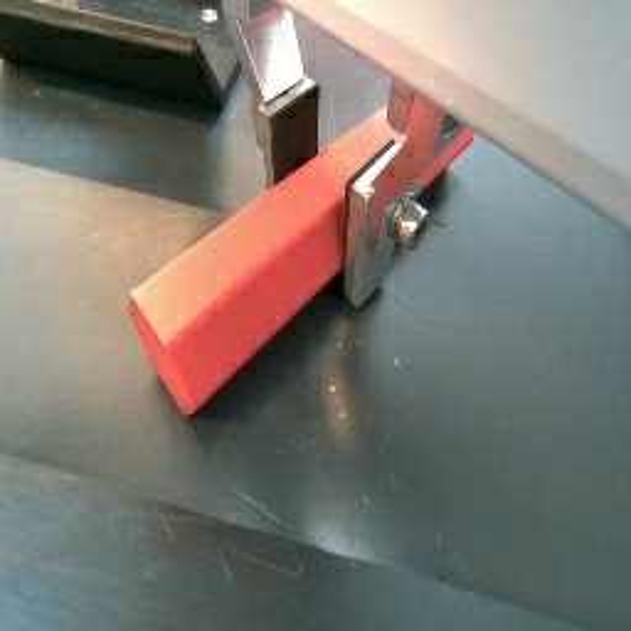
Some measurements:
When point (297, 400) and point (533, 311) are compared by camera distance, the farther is point (533, 311).
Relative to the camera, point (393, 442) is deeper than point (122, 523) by 3.4 cm.
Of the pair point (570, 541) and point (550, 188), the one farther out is point (550, 188).
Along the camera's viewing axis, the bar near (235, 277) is 11.6 cm out.
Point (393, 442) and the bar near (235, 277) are 6.2 cm apart.
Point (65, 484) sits 9.1 cm from the camera.
